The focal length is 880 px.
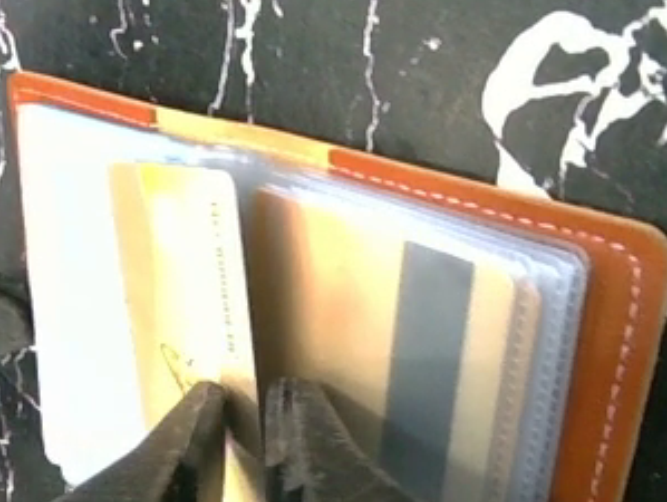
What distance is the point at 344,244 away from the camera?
135 millimetres

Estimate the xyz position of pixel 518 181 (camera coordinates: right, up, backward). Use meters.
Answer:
(0.026, 0.010, -0.127)

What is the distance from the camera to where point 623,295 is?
115 mm

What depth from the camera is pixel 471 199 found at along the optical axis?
131mm

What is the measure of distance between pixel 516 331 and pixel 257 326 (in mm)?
54

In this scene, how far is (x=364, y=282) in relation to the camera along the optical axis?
13.3cm

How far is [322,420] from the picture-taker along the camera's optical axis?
0.384ft

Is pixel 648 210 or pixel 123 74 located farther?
pixel 123 74

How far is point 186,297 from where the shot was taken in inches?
6.28

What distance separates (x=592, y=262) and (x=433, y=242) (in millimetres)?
21

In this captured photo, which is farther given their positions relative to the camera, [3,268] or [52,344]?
[3,268]

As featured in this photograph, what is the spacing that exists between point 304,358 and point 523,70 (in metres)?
0.058

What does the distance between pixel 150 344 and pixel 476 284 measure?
8.1 centimetres

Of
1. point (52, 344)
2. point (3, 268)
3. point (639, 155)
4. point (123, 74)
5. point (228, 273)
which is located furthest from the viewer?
point (3, 268)

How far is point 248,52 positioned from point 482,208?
0.182ft

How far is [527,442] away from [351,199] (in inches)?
1.77

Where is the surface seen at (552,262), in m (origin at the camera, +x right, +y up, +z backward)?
(0.028, -0.002, -0.114)

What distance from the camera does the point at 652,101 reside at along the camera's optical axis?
11.2 centimetres

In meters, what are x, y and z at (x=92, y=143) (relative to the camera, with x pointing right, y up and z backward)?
(-0.049, 0.022, -0.178)

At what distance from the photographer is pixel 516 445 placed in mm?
121

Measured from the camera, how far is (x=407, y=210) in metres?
0.131

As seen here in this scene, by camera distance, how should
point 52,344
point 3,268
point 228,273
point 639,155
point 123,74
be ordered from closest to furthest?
1. point 639,155
2. point 228,273
3. point 123,74
4. point 52,344
5. point 3,268

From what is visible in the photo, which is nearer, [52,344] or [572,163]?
[572,163]
